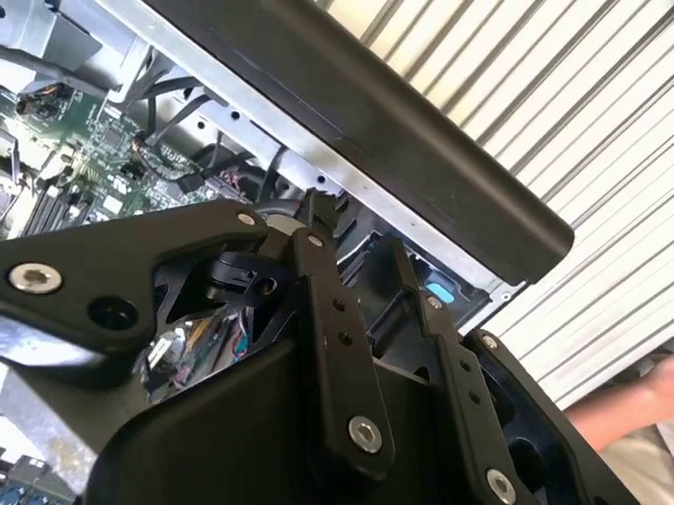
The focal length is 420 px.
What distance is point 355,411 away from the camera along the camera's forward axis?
67 mm

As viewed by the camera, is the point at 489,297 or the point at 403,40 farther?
the point at 403,40

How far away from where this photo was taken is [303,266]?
0.10m

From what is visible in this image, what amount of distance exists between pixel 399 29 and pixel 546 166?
16.2cm

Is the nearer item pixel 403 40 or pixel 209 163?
pixel 403 40

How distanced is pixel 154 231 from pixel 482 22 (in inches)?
11.97

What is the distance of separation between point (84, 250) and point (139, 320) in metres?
0.02

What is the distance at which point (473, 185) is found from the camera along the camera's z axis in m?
0.18

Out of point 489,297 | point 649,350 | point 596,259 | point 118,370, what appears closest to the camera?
point 118,370

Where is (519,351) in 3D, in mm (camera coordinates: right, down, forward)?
(191, 104, 431)

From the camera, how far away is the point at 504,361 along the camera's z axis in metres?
0.11

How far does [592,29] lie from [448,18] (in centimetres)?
10.5

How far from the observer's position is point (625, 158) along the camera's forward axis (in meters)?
0.34

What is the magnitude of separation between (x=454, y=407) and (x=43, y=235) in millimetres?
79

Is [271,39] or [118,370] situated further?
[271,39]

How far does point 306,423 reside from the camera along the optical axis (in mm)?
68

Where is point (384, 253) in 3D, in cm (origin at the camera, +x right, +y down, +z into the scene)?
(1.7, 0.0, 14.5)

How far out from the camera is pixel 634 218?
14.12 inches

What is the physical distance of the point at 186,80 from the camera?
0.21 m

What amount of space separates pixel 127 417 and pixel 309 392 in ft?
0.09

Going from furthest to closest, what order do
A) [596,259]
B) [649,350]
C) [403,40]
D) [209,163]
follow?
[649,350]
[596,259]
[209,163]
[403,40]

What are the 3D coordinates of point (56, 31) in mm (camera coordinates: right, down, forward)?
(-148, -117, 218)

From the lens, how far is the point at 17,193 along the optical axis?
1.118 feet
